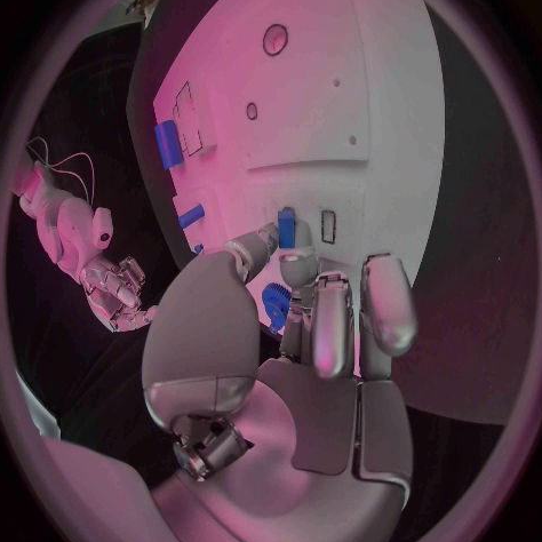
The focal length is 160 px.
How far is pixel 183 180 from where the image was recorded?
22.6cm

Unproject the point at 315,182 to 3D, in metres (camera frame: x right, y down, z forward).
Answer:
(0.034, -0.055, 0.110)

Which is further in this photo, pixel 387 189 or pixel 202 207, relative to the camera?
pixel 202 207

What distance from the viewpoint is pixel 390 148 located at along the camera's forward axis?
6.9 cm

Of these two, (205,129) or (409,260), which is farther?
(205,129)

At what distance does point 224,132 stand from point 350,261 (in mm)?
161

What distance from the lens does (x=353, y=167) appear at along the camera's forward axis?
0.090 metres

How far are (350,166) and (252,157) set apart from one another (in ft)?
0.277

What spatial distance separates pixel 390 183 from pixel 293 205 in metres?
0.078

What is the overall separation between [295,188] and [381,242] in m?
0.077

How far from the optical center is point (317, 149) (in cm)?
9.3

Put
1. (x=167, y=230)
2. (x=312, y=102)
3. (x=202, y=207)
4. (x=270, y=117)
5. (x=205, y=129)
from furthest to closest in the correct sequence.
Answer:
1. (x=167, y=230)
2. (x=202, y=207)
3. (x=205, y=129)
4. (x=270, y=117)
5. (x=312, y=102)

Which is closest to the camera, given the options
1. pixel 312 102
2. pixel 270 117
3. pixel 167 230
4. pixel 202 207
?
pixel 312 102

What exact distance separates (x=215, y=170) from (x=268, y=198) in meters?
0.085

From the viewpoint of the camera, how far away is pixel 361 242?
112mm

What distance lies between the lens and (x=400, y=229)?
88mm

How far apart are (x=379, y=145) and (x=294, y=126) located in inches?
2.34

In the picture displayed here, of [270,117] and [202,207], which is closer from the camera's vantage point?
[270,117]

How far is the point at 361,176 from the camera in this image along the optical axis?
0.090 m

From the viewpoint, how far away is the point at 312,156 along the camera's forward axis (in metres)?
0.098

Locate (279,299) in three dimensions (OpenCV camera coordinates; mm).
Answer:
(11, 29, 203)

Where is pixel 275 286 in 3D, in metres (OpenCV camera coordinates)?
(0.005, 0.016, 0.210)

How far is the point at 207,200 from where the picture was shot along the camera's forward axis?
19.5 centimetres
